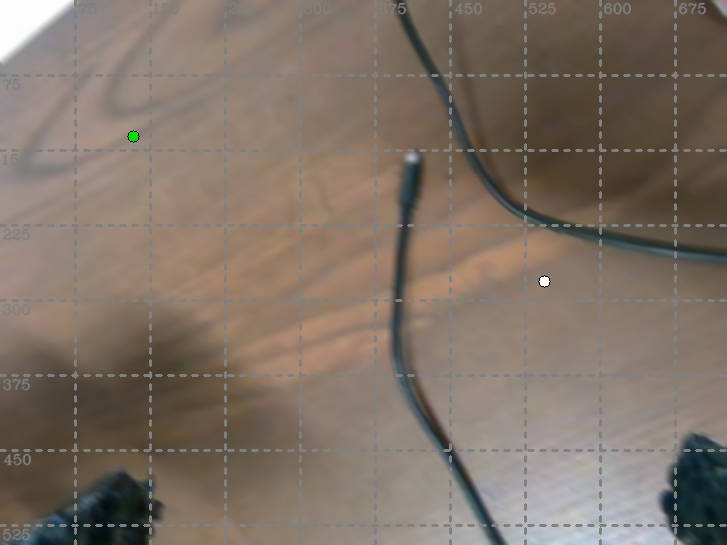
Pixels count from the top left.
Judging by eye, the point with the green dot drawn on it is 42.7 cm from the camera.
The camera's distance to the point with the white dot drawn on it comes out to 29.5 cm.
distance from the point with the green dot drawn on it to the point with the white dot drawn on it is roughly 30.2 cm
